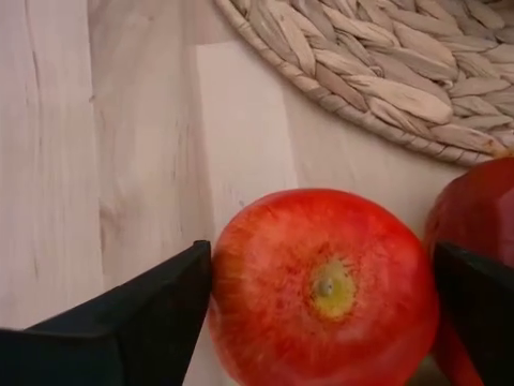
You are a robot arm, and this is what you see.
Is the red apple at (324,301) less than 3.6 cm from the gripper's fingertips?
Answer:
Yep.
